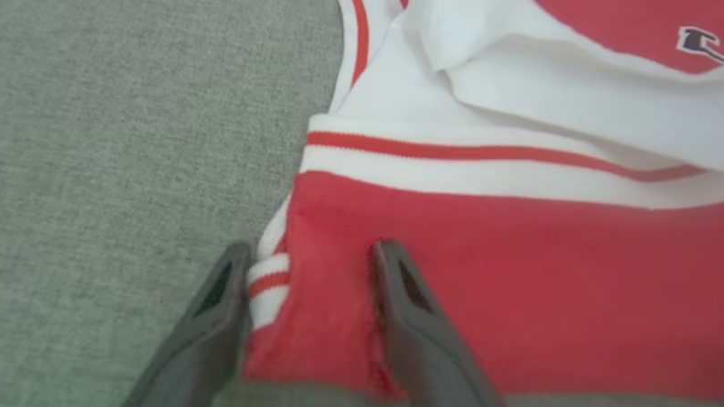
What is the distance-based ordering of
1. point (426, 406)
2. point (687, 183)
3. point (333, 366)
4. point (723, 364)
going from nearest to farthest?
1. point (426, 406)
2. point (333, 366)
3. point (723, 364)
4. point (687, 183)

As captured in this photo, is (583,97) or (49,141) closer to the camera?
(49,141)

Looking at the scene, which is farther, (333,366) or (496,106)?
(496,106)

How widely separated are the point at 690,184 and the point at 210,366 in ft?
0.48

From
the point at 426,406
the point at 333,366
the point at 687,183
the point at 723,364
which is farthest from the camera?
the point at 687,183

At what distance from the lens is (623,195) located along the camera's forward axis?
13.4cm

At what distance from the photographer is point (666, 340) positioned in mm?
112

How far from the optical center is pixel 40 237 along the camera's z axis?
91 mm

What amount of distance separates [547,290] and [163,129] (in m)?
0.11

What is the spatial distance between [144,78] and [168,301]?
66 millimetres

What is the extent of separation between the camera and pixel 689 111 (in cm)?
15.6

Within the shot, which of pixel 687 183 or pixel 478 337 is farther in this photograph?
pixel 687 183

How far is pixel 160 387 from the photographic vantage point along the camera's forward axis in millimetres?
64

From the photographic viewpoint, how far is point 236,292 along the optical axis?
0.09 m

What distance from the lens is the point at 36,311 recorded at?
0.274ft

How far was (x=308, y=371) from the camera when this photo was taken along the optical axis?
9.1cm

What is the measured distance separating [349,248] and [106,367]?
6.1 centimetres

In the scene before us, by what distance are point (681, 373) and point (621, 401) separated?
0.059 ft

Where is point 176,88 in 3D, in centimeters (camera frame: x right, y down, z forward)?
(-5.2, -3.2, 11.9)

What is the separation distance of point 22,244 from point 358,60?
0.11m

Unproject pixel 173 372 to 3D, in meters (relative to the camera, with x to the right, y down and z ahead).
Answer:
(-0.031, 0.028, 0.067)

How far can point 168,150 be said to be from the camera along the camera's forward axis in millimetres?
109

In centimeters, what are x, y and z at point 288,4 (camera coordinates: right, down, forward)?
(-2.5, -6.6, 14.8)
